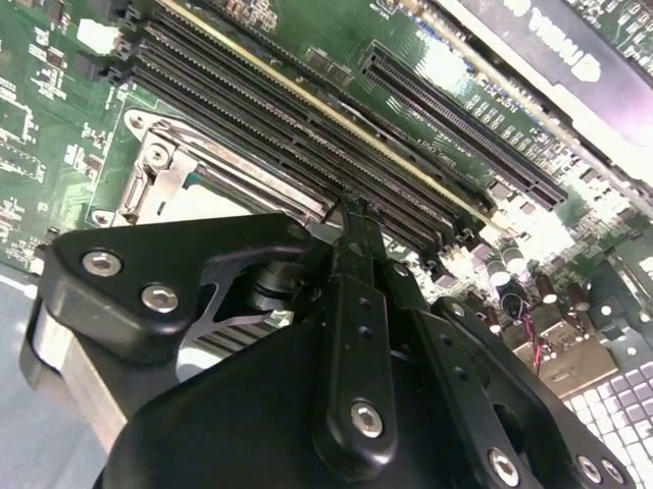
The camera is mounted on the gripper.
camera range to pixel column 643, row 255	15.8 centimetres
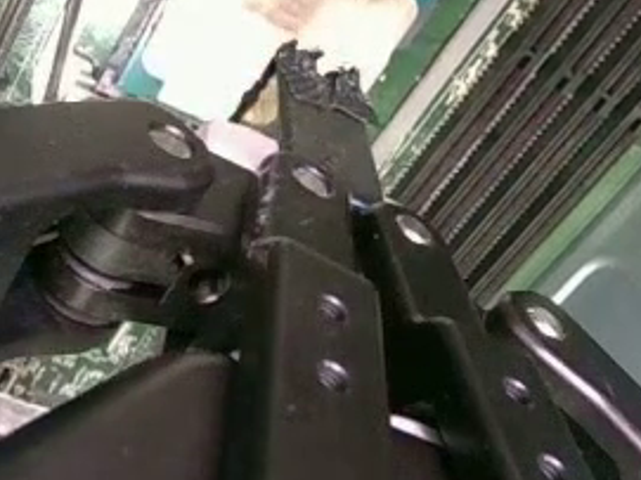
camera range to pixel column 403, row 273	11.6 centimetres
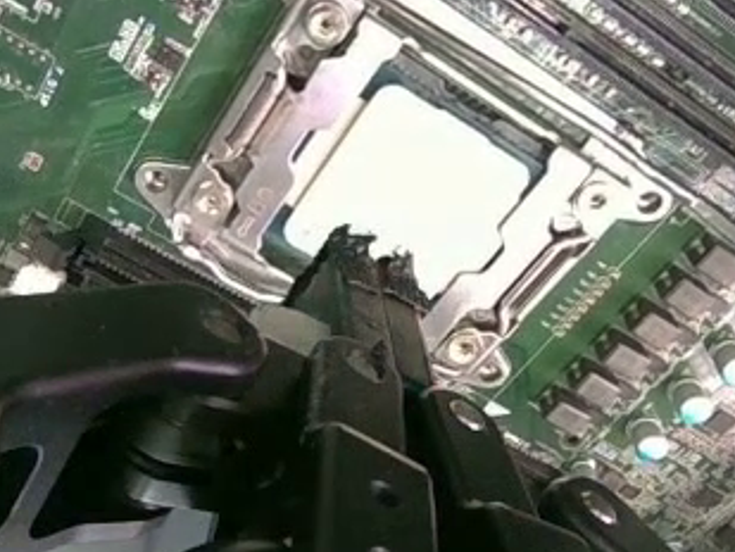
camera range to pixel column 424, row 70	19.5 centimetres
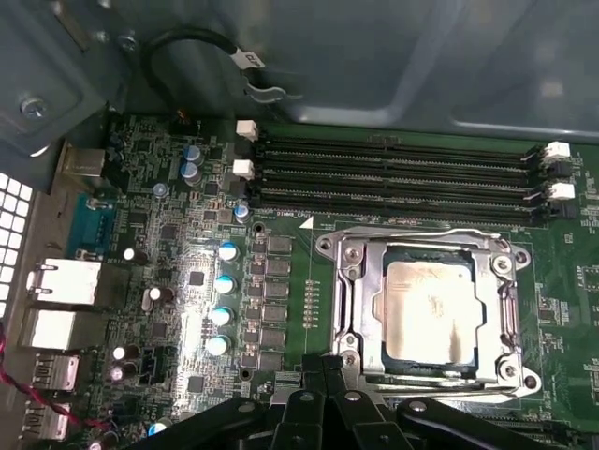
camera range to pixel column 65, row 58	11.7 centimetres
